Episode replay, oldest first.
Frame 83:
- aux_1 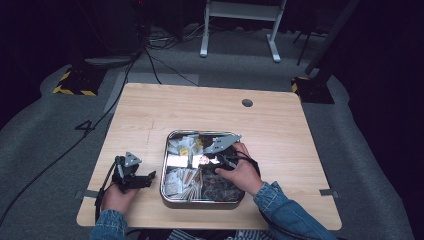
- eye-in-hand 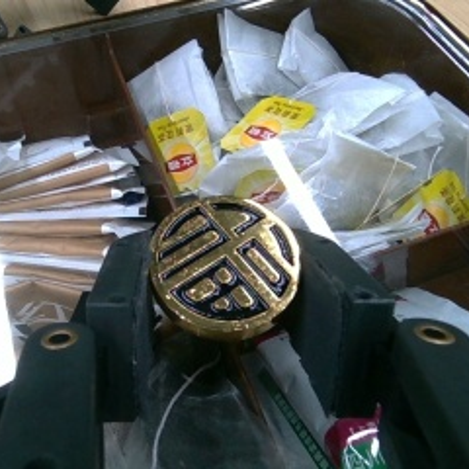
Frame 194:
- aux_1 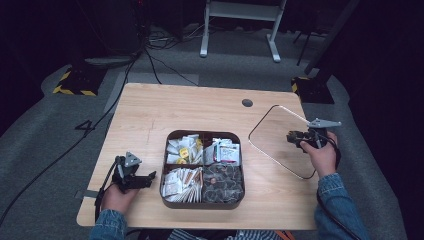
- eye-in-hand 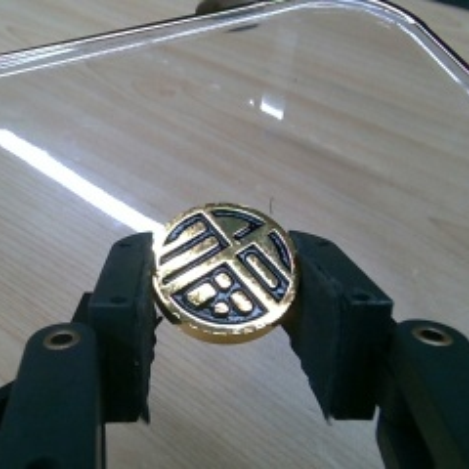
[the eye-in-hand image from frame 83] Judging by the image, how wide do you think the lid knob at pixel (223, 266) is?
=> 3.1cm.
